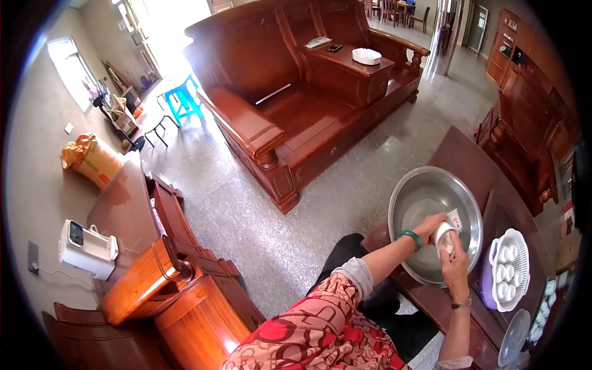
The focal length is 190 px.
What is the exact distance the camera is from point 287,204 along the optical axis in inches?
40.73

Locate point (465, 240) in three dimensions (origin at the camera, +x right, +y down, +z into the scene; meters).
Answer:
(0.513, 0.169, 0.387)

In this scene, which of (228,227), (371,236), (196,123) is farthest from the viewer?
(196,123)

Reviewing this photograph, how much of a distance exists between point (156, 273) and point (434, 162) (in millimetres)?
1060

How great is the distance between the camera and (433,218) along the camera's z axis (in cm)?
36.0

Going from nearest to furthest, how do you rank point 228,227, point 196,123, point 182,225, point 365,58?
1. point 365,58
2. point 182,225
3. point 228,227
4. point 196,123

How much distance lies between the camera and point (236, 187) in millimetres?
1260

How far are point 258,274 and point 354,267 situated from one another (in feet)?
2.697

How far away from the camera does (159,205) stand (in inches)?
34.37

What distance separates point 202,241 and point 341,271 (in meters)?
1.064

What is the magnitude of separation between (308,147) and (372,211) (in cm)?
55.0

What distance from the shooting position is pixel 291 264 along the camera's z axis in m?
0.976

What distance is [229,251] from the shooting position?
104.8cm

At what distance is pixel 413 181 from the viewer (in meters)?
0.454

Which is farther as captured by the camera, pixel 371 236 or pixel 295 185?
pixel 295 185

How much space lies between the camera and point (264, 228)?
1.098 metres

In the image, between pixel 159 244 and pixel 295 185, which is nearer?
pixel 159 244

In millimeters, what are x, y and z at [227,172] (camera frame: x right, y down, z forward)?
(-510, -91, 1325)

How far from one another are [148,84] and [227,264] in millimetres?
4043

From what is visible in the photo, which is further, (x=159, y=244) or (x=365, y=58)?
(x=365, y=58)

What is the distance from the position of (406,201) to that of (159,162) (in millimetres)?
1989

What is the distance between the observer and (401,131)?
129.1 cm

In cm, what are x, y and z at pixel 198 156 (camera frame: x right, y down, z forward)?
(-83.6, -24.3, 145.4)
